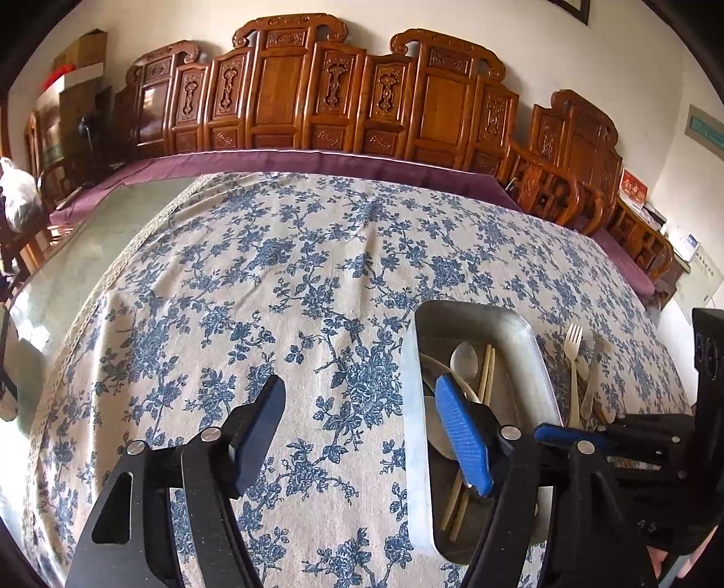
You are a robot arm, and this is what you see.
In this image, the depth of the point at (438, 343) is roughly 26.9 cm.
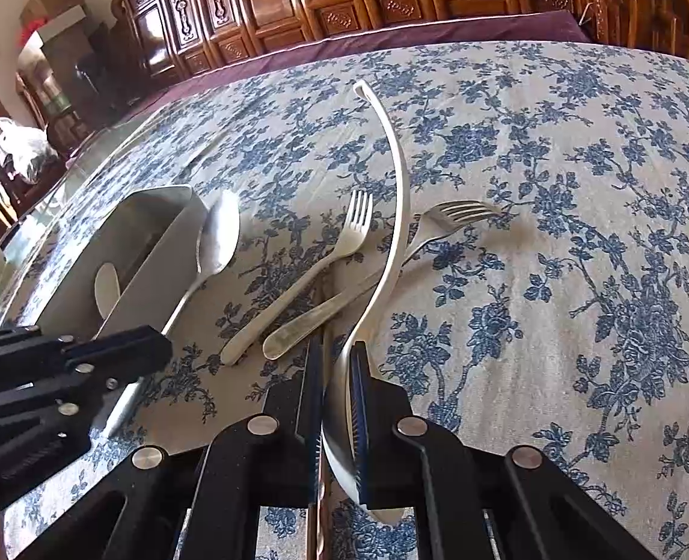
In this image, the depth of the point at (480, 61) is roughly 39.5 cm.
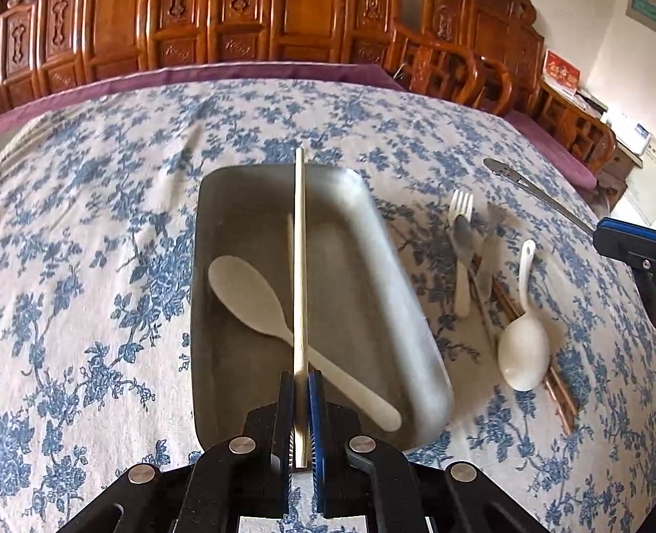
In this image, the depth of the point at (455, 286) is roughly 26.5 cm.
